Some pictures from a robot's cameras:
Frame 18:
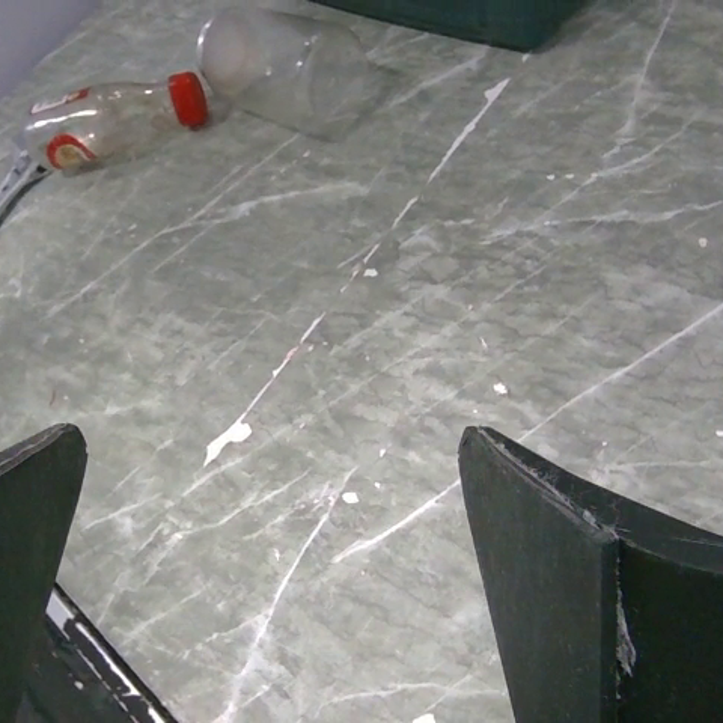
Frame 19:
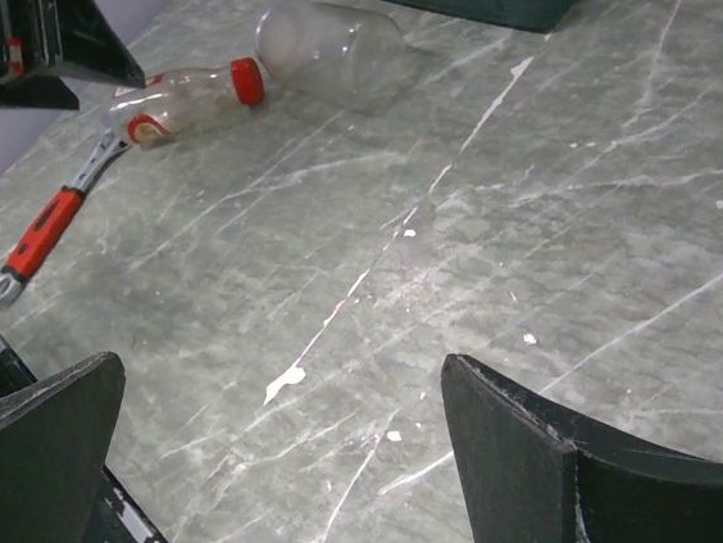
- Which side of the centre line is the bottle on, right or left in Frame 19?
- Left.
